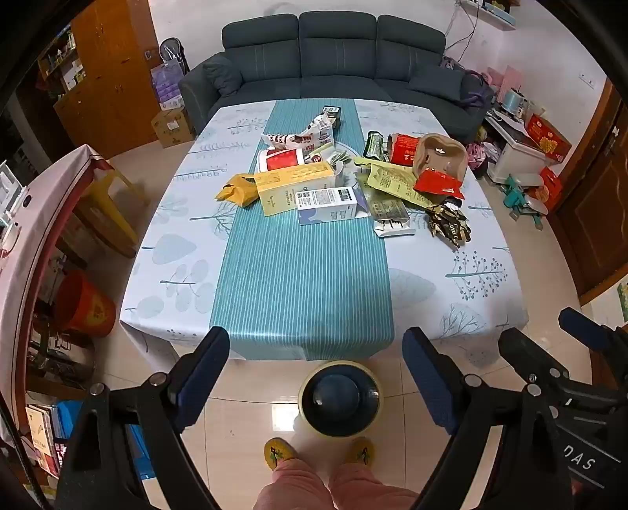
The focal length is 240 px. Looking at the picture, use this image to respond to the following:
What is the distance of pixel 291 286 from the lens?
1.006 ft

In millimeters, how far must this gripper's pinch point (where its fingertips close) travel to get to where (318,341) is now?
156

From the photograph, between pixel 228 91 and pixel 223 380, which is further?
pixel 228 91

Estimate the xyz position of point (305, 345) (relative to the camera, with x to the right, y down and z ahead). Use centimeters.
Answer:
(-1.0, 9.7, 28.5)

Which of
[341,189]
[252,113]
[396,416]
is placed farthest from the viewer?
[396,416]

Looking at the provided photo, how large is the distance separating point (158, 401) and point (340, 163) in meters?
0.428

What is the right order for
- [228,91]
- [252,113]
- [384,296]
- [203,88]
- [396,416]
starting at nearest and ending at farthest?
[384,296] → [252,113] → [396,416] → [203,88] → [228,91]

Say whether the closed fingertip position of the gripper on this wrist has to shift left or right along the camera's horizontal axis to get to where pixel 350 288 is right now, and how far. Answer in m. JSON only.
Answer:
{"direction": "right", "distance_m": 0.048}

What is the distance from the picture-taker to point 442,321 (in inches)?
10.79

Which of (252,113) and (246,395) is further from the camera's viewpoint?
(246,395)

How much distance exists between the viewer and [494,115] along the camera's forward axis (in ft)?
3.614

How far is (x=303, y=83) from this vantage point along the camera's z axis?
132.8 centimetres

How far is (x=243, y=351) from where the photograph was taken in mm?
323

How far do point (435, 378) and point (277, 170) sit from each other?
0.334m

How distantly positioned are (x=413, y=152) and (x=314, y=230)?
24.6 cm

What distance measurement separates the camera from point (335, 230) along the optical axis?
1.137ft

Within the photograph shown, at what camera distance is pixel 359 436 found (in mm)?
722

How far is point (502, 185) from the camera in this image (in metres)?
1.285

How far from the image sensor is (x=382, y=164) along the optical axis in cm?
37.6

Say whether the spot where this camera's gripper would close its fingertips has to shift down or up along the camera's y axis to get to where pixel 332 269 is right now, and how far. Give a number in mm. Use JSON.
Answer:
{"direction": "up", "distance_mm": 30}

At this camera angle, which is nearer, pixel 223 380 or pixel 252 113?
pixel 252 113

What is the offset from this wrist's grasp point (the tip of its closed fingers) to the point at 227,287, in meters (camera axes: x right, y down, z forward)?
(-0.114, -0.006, 0.178)

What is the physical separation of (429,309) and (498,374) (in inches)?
36.69

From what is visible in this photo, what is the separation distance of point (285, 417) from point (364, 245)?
0.753 m

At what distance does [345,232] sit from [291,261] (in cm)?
8.8

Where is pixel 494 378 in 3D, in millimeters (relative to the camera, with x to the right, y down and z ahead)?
(801, 498, 756)

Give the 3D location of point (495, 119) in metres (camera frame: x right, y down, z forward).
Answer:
(1.272, -1.016, 1.083)
